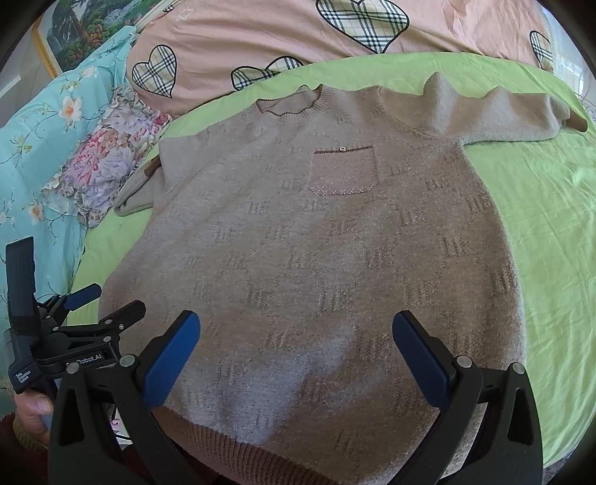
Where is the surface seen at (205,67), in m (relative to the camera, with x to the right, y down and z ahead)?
(-0.241, -0.475, 0.439)

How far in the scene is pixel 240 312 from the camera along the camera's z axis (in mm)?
195

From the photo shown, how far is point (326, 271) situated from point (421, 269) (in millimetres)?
79

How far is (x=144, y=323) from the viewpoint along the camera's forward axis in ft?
0.714

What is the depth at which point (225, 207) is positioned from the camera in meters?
0.285

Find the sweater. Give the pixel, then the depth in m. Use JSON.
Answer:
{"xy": [317, 261], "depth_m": 0.203}

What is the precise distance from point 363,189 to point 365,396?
0.195 metres

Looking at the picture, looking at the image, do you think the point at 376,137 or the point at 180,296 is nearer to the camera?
the point at 180,296

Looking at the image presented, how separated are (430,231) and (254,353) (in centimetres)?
17.4

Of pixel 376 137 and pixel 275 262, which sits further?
pixel 376 137

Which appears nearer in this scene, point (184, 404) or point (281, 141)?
point (184, 404)

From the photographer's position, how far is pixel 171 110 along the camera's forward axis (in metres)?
0.559

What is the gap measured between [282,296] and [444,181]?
7.47 inches

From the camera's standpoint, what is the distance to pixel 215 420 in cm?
14.0

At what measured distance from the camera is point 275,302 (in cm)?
19.2

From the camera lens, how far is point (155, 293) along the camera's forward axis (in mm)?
238

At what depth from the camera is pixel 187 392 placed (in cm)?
16.0

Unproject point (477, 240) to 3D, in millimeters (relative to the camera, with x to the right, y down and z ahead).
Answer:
(140, -4, 135)
